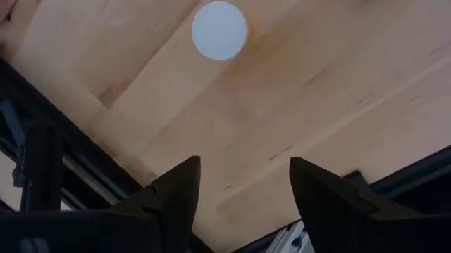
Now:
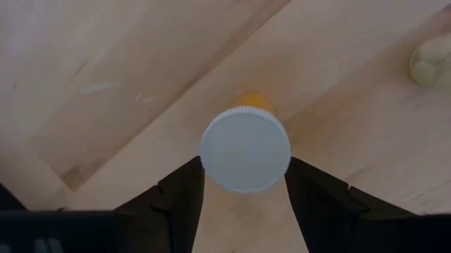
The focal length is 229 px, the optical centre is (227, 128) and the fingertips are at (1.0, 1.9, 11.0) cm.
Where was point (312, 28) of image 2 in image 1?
out of view
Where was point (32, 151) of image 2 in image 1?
[75, 78]
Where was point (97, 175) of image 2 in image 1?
[124, 95]
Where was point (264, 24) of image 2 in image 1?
out of view
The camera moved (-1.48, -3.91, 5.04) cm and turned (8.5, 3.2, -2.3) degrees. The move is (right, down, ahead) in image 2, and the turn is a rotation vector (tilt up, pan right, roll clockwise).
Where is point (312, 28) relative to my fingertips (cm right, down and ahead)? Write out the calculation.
Same point in image 1: out of view, so can't triangulate
Depth: about 12.4 cm
Right of the camera = (x - centre x) * depth / focal length = (312 - 227) * 12.4 / 229 = 4.6 cm
Down from the camera = (y - centre y) * depth / focal length = (28 - 128) * 12.4 / 229 = -5.4 cm
From the fingertips = (right, down, depth) - fingertips = (4.6, -5.4, 12.4) - (1.0, 1.9, 11.0) = (3.6, -7.3, 1.4) cm
Is that point where the fingertips would close? no
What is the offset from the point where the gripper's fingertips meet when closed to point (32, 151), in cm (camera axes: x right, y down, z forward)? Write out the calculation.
Same point in image 1: (75, 78)
Lens distortion: small
Corrected for the turn = (75, 78) rotated by (-8.5, -3.2, 2.3) degrees = (61, 105)
Shift in y = 105 - 151 = -46 px
Pixels from centre = 105 - 128 = -23 px
Depth = (focal length * move down - pixels from centre * move ahead) / shift = (229 * (-3.91) - (-23) * 5.04) / (-46) = (-895.39 - (-115.92)) / (-46) = -779.47 / (-46) = 16.9 cm
Right of the camera: about -14.6 cm
Down from the camera: about 1.7 cm
From the fingertips = (right, down, depth) - fingertips = (-14.6, 1.7, 16.9) - (1.0, 1.9, 11.0) = (-15.6, -0.2, 5.9) cm
Is that point where the fingertips would close? no
